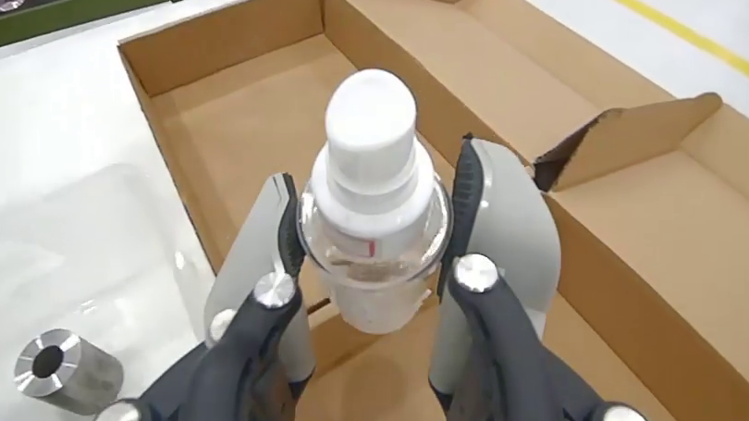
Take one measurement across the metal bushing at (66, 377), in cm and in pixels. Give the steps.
Real span ≈ 3.6 cm
Edges: (51, 403), (87, 342)
Span in the image = √((87 - 51)² + (403 - 342)²) = 71 px
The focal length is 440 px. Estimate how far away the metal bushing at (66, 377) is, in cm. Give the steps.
Distance = focal length × real span / span in the image = 440 × 3.6 / 71 = 22.3 cm
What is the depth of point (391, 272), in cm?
10.2
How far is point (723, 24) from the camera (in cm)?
156.1
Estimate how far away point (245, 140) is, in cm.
40.5
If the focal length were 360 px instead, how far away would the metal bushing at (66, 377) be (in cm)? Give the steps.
Distance = focal length × real span / span in the image = 360 × 3.6 / 71 = 18.3 cm
